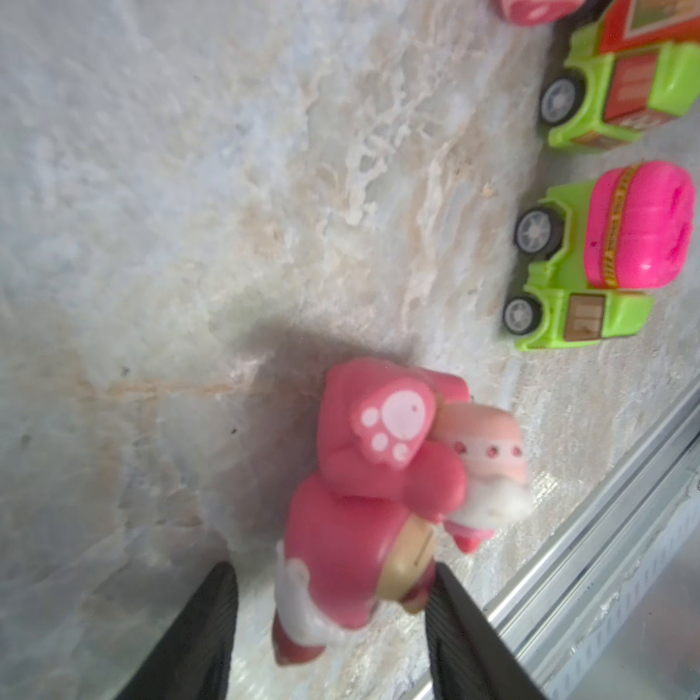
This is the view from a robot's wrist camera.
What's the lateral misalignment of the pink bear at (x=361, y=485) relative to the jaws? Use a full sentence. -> To be in line with the pink bear at (x=361, y=485), the fingertips should slide 0.007 m to the right.
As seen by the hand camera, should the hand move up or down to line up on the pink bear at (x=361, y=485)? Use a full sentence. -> As shown by the wrist cam, the gripper reaches the pink bear at (x=361, y=485) in aim by moving up.
